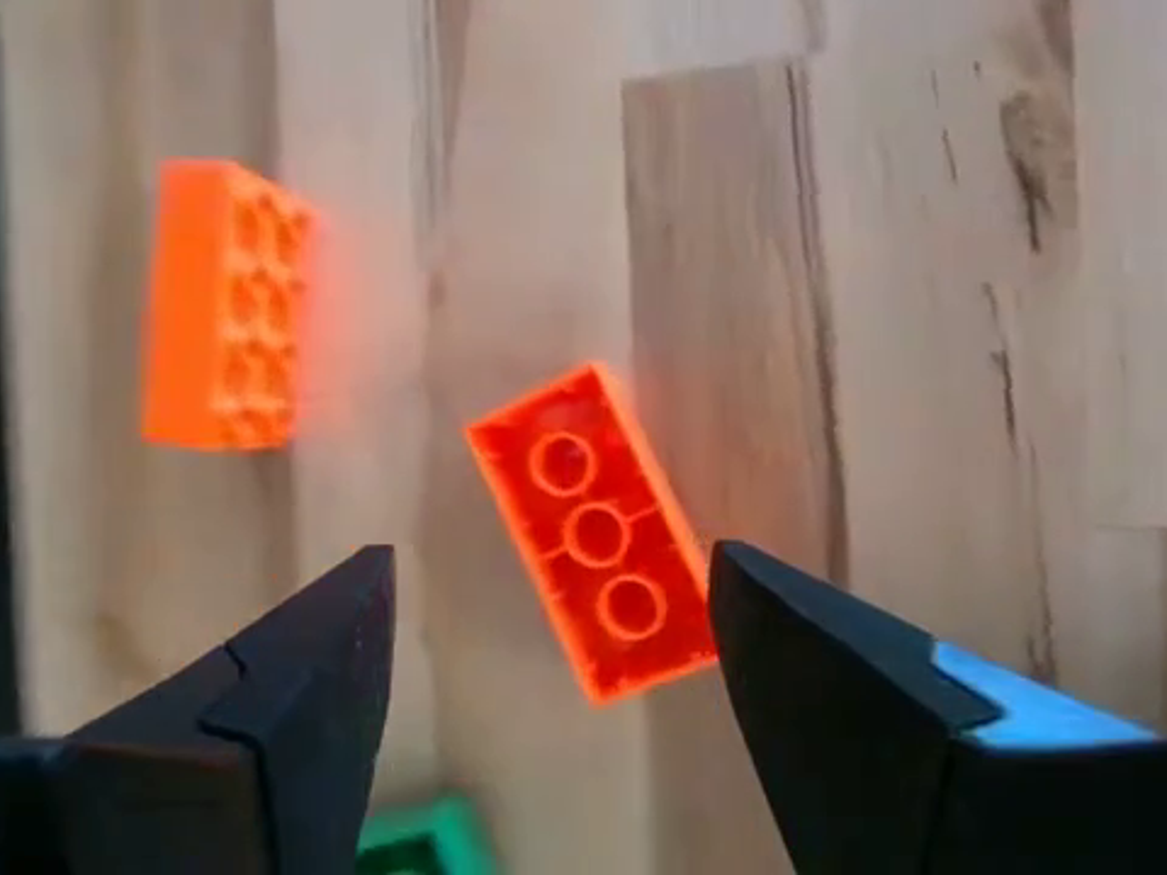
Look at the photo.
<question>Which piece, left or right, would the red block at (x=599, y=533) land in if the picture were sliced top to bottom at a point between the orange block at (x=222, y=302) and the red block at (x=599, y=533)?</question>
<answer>Right.</answer>
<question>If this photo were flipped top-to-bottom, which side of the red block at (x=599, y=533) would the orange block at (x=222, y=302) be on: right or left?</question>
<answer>Left.</answer>
